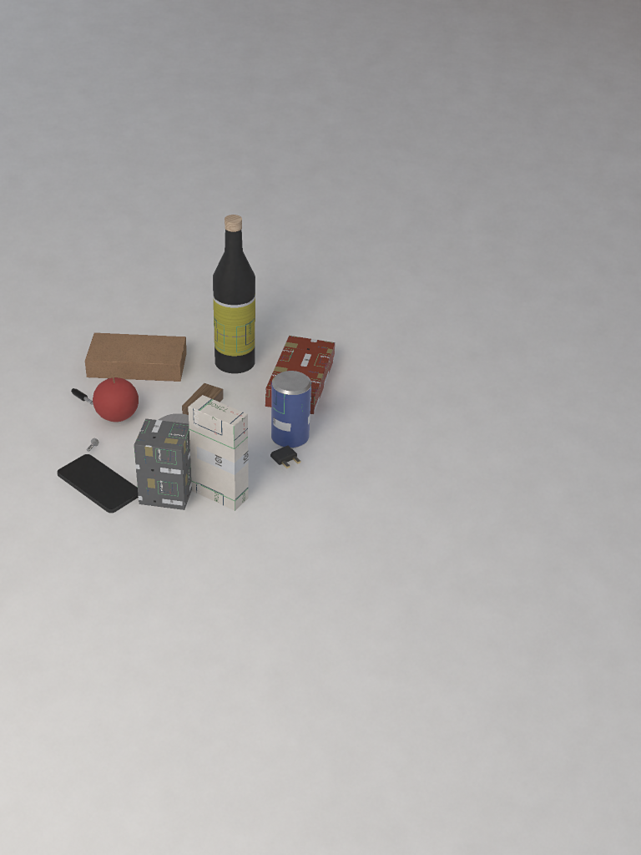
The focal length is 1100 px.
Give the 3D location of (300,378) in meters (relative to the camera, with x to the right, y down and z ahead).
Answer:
(-0.033, -0.082, 1.836)

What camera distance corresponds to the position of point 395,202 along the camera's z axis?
2622 mm

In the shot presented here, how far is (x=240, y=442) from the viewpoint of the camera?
168.5cm

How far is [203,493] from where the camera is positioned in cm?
177.3

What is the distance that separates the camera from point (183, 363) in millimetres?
2046

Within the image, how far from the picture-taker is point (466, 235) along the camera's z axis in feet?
8.218

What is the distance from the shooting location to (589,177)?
2772 millimetres

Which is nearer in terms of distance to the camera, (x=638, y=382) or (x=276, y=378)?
(x=276, y=378)

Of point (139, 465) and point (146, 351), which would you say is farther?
point (146, 351)

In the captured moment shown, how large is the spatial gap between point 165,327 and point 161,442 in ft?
1.721

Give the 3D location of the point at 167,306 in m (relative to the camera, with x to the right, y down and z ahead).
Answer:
(-0.310, -0.246, 2.223)

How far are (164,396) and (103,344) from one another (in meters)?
0.165

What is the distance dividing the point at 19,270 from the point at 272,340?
1.931 ft

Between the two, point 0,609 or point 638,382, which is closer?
point 0,609

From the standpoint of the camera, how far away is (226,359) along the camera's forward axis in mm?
2031

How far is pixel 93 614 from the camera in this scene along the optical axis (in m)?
1.573

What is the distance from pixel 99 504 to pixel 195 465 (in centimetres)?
16.5

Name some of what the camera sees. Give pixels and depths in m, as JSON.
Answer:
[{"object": "bottle", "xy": [234, 304], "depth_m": 1.954}, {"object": "can", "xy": [290, 409], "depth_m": 1.826}]
